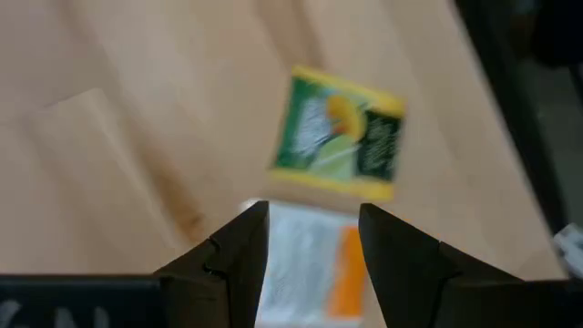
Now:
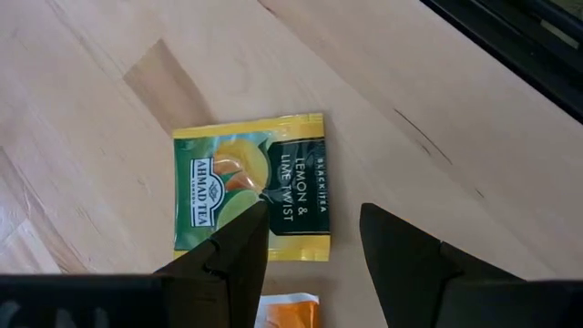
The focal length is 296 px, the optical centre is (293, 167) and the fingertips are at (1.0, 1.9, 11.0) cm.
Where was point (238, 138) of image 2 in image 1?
[345, 95]
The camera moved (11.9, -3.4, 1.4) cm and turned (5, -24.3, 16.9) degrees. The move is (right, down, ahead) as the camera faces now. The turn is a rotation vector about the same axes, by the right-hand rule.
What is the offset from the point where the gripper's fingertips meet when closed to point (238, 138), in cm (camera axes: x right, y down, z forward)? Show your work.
Match in image 1: (345, 95)
Lens distortion: small
Without the rotation = (345, 95) rotated by (-5, 24.3, -16.9) degrees = (464, 78)
Disparity in x = 464 - 238 = 226 px
Pixels from centre = 464 - 293 = 171 px
Depth = (focal length * move right - pixels from centre * move ahead) / disparity = (296 * 11.9 - 171 * 1.4) / 226 = (3522.4 - 239.4) / 226 = 3283 / 226 = 14.5 cm
Right of the camera = (x - centre x) * depth / focal length = (238 - 293) * 14.5 / 296 = -2.7 cm
Down from the camera = (y - centre y) * depth / focal length = (138 - 167) * 14.5 / 296 = -1.4 cm
Offset = (right, down, depth) - fingertips = (-2.7, -1.4, 14.5) - (1.0, 1.9, 11.0) = (-3.7, -3.3, 3.5) cm
Between the fingers? no
